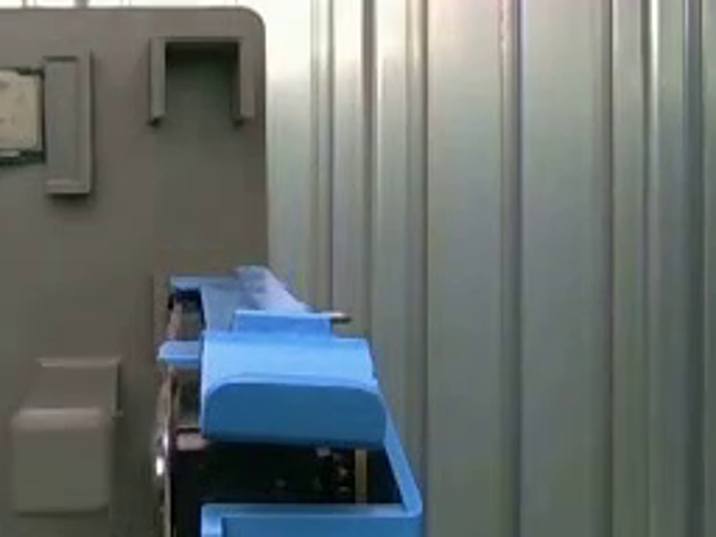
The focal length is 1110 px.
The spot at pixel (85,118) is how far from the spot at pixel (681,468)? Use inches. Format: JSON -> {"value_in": 11.5}
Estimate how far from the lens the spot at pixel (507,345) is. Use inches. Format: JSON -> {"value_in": 19.1}
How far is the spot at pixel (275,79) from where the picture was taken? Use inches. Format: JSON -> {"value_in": 18.0}
